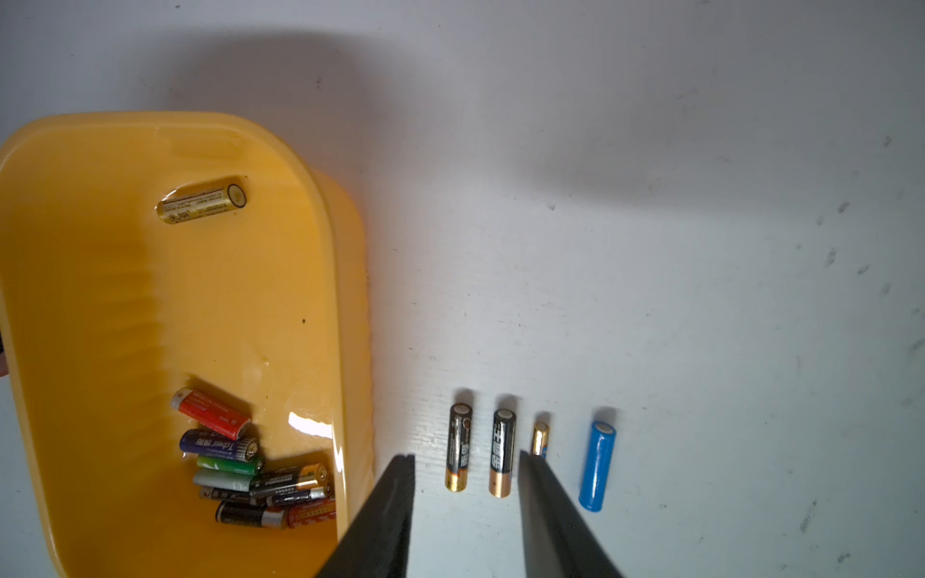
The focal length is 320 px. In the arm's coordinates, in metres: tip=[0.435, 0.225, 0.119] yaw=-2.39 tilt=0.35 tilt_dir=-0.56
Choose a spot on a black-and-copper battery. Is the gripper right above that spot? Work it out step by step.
Black-and-copper battery: pixel (460, 412)
Going straight down, the gripper lands at: (478, 353)
Error right in the image ~ -0.010 m
Error up in the image ~ -0.032 m
Image right, in the arm's axes = (cos(yaw), sin(yaw)) = (cos(-2.39), sin(-2.39)) = (-0.731, -0.683)
Image up, in the arm's axes = (-sin(yaw), cos(yaw)) = (0.683, -0.731)
Move = error right * image right + error up * image up = -0.010 * (-0.731, -0.683) + (-0.032) * (0.683, -0.731) = (-0.015, 0.030) m
Target = tip + move = (0.435, 0.225) + (-0.015, 0.030) = (0.420, 0.255) m
Length of the move = sqrt((-0.015)**2 + 0.030**2) = 0.034 m
Lined up (within 0.02 m)? 0.034 >= 0.02, so no
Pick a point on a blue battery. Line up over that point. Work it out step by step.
Blue battery: pixel (602, 430)
Going straight down, the gripper lands at: (478, 353)
Error right in the image ~ 0.073 m
Error up in the image ~ -0.039 m
Image right, in the arm's axes = (cos(yaw), sin(yaw)) = (cos(-2.39), sin(-2.39)) = (-0.731, -0.683)
Image up, in the arm's axes = (-sin(yaw), cos(yaw)) = (0.683, -0.731)
Move = error right * image right + error up * image up = 0.073 * (-0.731, -0.683) + (-0.039) * (0.683, -0.731) = (-0.080, -0.021) m
Target = tip + move = (0.435, 0.225) + (-0.080, -0.021) = (0.355, 0.204) m
Length of the move = sqrt((-0.080)**2 + (-0.021)**2) = 0.083 m
Lined up before moving (within 0.02 m)? 0.083 >= 0.02, so no
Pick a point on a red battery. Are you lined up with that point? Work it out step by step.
Red battery: pixel (194, 404)
Going straight down, the gripper lands at: (478, 353)
Error right in the image ~ -0.180 m
Error up in the image ~ -0.034 m
Image right, in the arm's axes = (cos(yaw), sin(yaw)) = (cos(-2.39), sin(-2.39)) = (-0.731, -0.683)
Image up, in the arm's axes = (-sin(yaw), cos(yaw)) = (0.683, -0.731)
Move = error right * image right + error up * image up = -0.180 * (-0.731, -0.683) + (-0.034) * (0.683, -0.731) = (0.108, 0.148) m
Target = tip + move = (0.435, 0.225) + (0.108, 0.148) = (0.543, 0.373) m
Length of the move = sqrt(0.108**2 + 0.148**2) = 0.183 m
Lined up (within 0.02 m)? 0.183 >= 0.02, so no
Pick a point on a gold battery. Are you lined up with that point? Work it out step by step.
Gold battery: pixel (200, 199)
Going straight down, the gripper lands at: (478, 353)
Error right in the image ~ -0.160 m
Error up in the image ~ 0.084 m
Image right, in the arm's axes = (cos(yaw), sin(yaw)) = (cos(-2.39), sin(-2.39)) = (-0.731, -0.683)
Image up, in the arm's axes = (-sin(yaw), cos(yaw)) = (0.683, -0.731)
Move = error right * image right + error up * image up = -0.160 * (-0.731, -0.683) + 0.084 * (0.683, -0.731) = (0.174, 0.048) m
Target = tip + move = (0.435, 0.225) + (0.174, 0.048) = (0.609, 0.273) m
Length of the move = sqrt(0.174**2 + 0.048**2) = 0.180 m
Lined up (within 0.02 m)? 0.180 >= 0.02, so no
